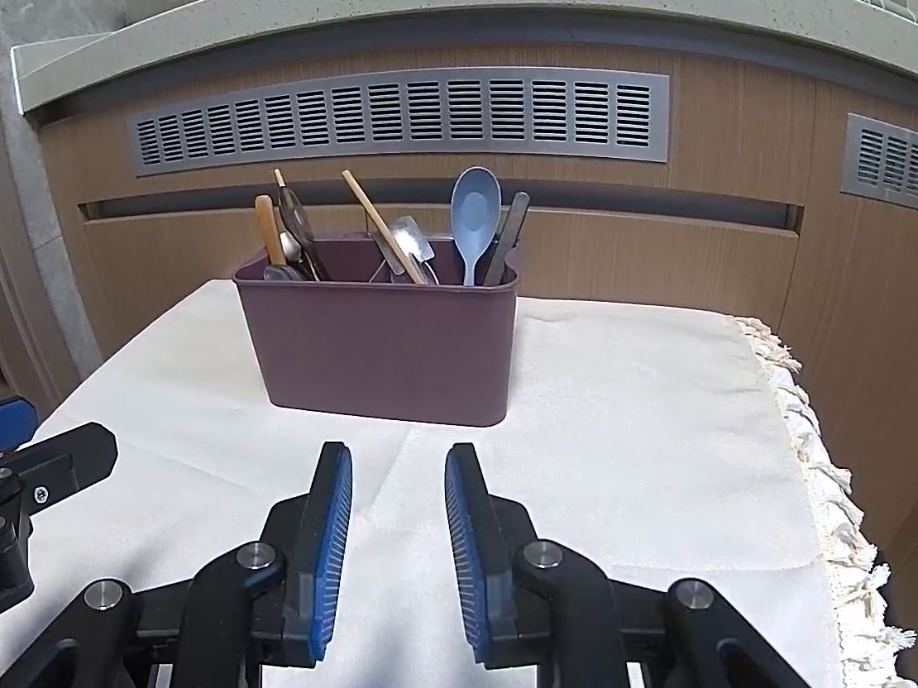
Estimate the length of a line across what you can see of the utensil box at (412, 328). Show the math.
True size ≈ 17.9 cm
Edges: (244, 315), (512, 336)
Apparent size = √((512 - 244)² + (336 - 315)²) = 269 px
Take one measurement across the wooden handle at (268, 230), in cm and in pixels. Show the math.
True size ≈ 5.3 cm
Edges: (260, 194), (277, 265)
Apparent size = √((277 - 260)² + (265 - 194)²) = 73 px
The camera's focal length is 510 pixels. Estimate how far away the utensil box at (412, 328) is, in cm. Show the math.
Distance from the camera = focal length · true size / apparent size = 510 · 17.9 / 269 = 33.9 cm
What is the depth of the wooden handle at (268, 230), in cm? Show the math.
Distance from the camera = focal length · true size / apparent size = 510 · 5.3 / 73 = 37.0 cm
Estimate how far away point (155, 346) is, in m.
0.46
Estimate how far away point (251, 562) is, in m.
0.07
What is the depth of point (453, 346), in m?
0.31
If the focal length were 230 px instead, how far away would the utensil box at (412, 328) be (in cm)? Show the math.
Distance from the camera = focal length · true size / apparent size = 230 · 17.9 / 269 = 15.3 cm
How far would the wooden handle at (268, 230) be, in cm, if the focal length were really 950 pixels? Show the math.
Distance from the camera = focal length · true size / apparent size = 950 · 5.3 / 73 = 69.0 cm
